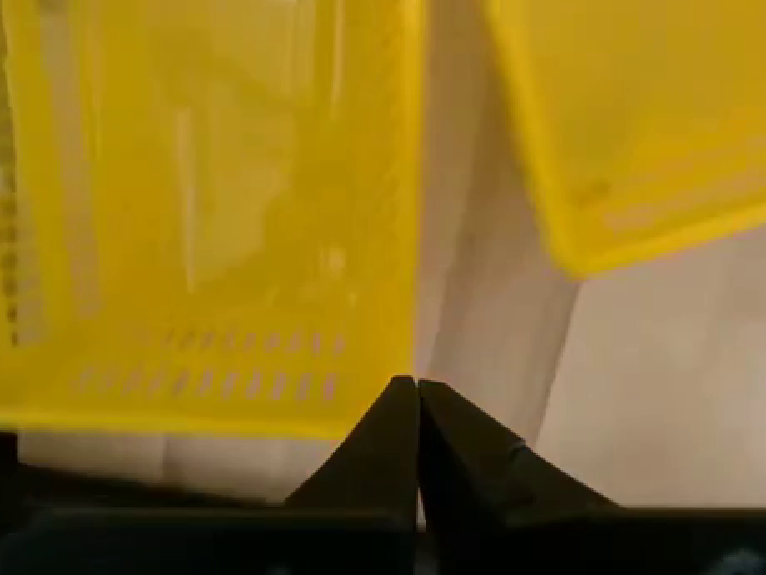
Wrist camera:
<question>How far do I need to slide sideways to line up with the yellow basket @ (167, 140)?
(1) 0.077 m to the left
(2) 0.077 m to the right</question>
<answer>(1) 0.077 m to the left</answer>
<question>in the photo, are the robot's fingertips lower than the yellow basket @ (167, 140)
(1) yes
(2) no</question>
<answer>(1) yes</answer>
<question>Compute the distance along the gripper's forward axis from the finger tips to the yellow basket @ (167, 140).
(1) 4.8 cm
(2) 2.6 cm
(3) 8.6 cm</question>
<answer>(3) 8.6 cm</answer>
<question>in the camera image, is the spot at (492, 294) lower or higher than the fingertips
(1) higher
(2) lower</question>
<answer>(1) higher</answer>
